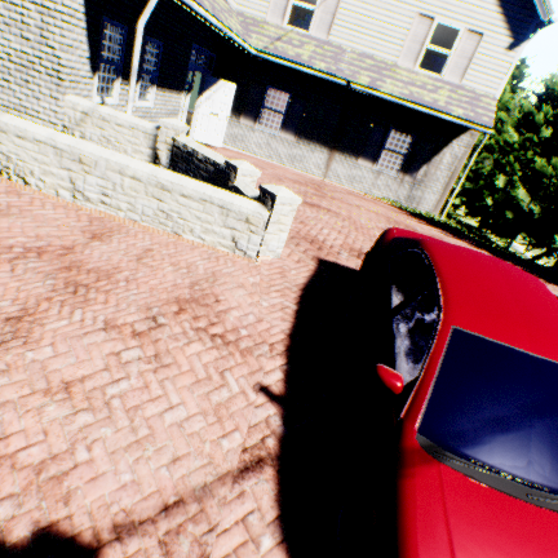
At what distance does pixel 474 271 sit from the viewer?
408 cm

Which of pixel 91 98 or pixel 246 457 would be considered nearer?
pixel 246 457

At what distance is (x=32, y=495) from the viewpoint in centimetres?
257

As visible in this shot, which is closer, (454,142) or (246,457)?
(246,457)

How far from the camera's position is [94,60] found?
8.81m

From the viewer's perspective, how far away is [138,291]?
4626mm

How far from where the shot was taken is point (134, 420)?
3299 millimetres

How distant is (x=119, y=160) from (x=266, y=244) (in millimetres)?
2336

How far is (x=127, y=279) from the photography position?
4.78 m

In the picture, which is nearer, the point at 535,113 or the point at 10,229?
the point at 10,229

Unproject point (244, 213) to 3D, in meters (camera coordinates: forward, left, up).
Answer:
(5.76, 0.49, 0.86)

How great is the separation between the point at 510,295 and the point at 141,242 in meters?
4.44

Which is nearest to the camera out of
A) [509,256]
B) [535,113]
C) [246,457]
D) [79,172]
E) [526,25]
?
[246,457]

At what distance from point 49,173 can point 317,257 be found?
13.7 feet

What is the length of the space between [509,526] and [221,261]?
14.2 ft

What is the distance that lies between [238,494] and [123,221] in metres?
4.33

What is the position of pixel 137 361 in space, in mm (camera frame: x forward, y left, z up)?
(3780, 1349, -787)

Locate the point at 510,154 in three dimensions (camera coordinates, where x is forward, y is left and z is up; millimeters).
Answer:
(28045, -14477, 7644)

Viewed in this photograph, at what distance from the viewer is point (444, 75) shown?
16010mm

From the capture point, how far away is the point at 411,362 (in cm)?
332

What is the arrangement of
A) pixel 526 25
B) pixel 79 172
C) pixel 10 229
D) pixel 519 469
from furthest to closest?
pixel 526 25 > pixel 79 172 > pixel 10 229 > pixel 519 469

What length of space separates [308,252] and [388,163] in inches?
618

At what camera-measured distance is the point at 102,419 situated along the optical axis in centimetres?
319
